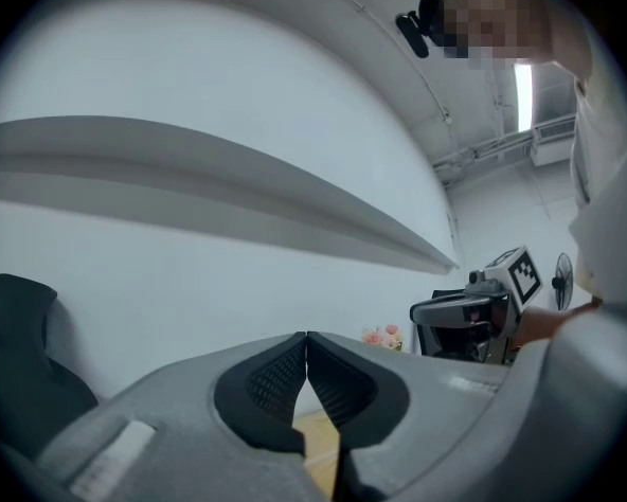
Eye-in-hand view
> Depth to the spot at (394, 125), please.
Somewhere near 111.8 centimeters.
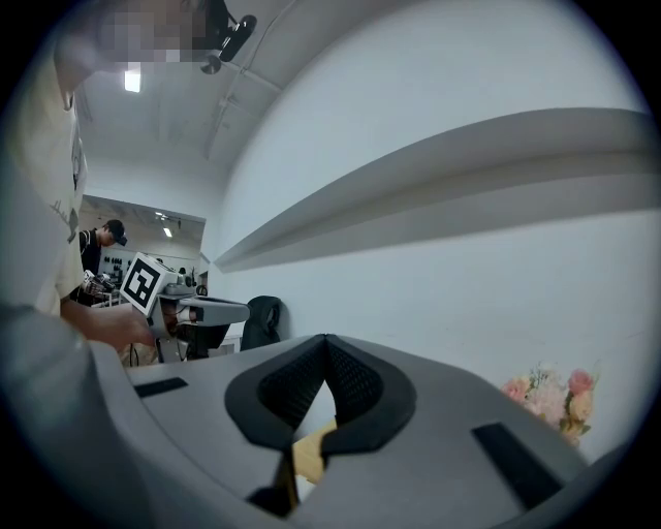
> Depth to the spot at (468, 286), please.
Somewhere near 28.4 centimeters.
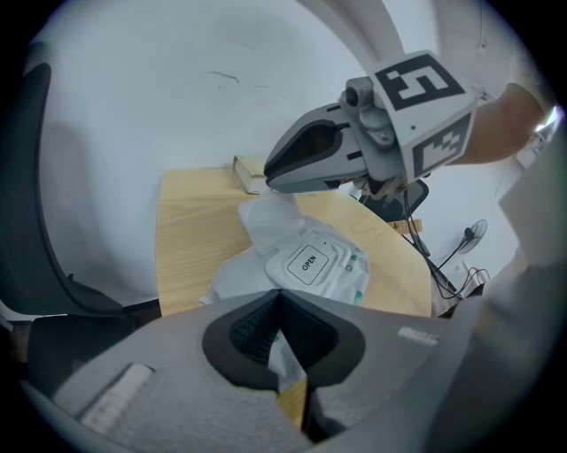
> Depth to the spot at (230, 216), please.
Somewhere near 21.8 centimeters.
